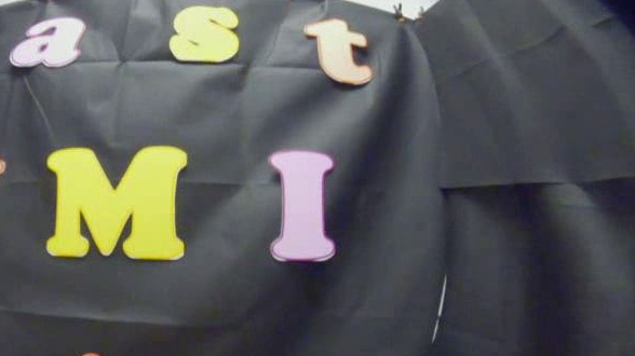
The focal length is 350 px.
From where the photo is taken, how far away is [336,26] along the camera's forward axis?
1.04 metres

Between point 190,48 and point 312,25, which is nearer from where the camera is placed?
point 190,48

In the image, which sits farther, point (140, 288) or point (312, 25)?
point (312, 25)

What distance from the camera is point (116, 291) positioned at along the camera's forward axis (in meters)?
0.68

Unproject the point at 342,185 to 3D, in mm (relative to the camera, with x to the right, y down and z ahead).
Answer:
(65, 18, 899)

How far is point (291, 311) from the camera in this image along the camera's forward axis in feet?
2.66

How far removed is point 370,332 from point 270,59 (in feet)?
2.92

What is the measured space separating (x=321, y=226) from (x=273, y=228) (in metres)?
0.12

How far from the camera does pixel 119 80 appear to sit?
80.3 cm

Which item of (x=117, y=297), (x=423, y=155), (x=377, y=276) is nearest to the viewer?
(x=117, y=297)

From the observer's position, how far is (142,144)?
78.6 cm

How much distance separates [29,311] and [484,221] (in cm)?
118.4

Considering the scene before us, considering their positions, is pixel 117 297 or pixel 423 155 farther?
pixel 423 155

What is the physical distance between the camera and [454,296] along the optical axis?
0.83 m

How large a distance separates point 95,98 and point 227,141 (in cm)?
37.9

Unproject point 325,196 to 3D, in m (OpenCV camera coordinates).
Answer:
(0.020, 0.053, 0.885)

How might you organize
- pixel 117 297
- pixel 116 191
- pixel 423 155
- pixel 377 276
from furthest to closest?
pixel 423 155, pixel 377 276, pixel 116 191, pixel 117 297

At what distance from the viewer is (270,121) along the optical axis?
90.3cm

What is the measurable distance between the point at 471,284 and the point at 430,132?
48.1 cm

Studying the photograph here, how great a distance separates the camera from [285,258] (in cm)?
82.1

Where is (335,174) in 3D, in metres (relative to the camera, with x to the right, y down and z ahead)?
(0.047, -0.012, 0.903)

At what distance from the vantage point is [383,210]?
2.996ft

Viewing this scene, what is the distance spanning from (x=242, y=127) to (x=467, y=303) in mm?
763
